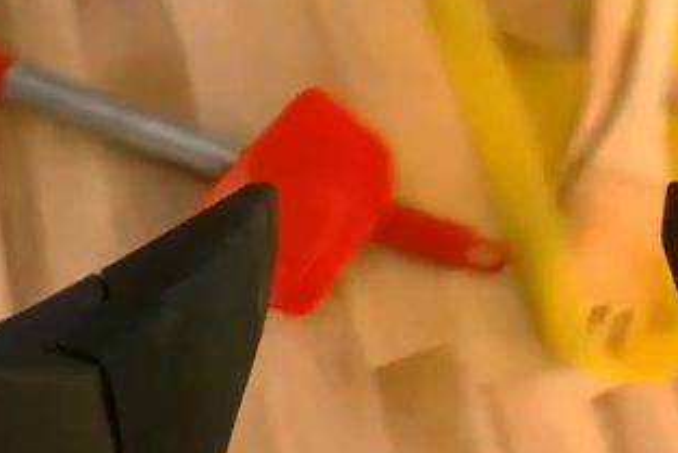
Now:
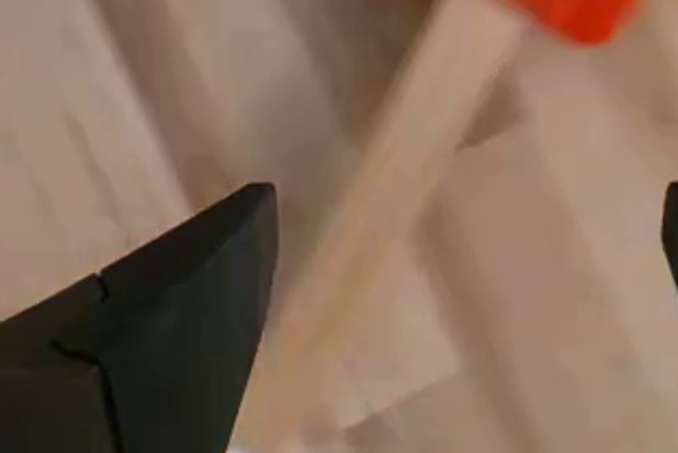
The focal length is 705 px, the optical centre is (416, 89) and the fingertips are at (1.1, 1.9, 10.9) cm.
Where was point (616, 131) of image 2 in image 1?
[314, 376]
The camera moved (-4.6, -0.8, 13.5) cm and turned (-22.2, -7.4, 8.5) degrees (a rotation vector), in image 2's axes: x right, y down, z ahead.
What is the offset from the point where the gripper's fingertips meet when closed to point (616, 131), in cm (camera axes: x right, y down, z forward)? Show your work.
Same point in image 1: (314, 376)
Lens distortion: small
With the camera's turn undone = (314, 376) rotated by (22.2, 7.4, -8.5) degrees = (431, 92)
Shift in x = 431 - 616 = -185 px
Pixels from centre = 431 - 416 = 15 px
Depth = (focal length * move right - pixels from centre * move ahead) / shift = (705 * (-4.6) - 15 * 13.5) / (-185) = (-3243 - 202.5) / (-185) = -3445.5 / (-185) = 18.6 cm
Right of the camera = (x - centre x) * depth / focal length = (616 - 416) * 18.6 / 705 = 5.3 cm
Down from the camera = (y - centre y) * depth / focal length = (131 - 89) * 18.6 / 705 = 1.1 cm
Offset = (right, down, depth) - fingertips = (5.3, 1.1, 18.6) - (1.1, 1.9, 10.9) = (4.2, -0.8, 7.7) cm
If I closed now, would that point be between the fingertips? no
